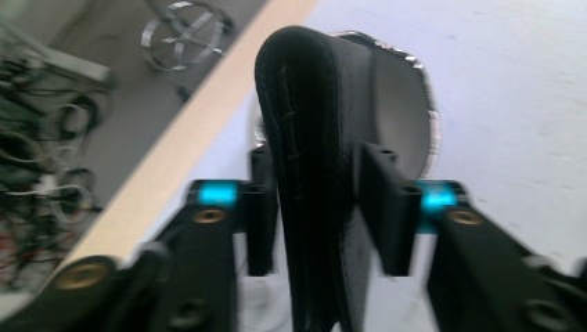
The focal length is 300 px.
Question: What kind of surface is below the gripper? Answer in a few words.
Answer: A white tabletop

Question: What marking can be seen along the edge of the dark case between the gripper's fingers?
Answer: A line of stitching runs along the edge of the dark case.

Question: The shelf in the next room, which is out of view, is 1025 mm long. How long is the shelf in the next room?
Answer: The shelf in the next room is 1025 mm long.

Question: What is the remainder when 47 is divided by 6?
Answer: The remainder when 47 is divided by 6 is 5.

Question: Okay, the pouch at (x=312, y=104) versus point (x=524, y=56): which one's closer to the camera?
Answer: The pouch at (x=312, y=104)

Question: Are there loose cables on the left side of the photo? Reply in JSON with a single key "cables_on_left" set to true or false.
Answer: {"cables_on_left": true}

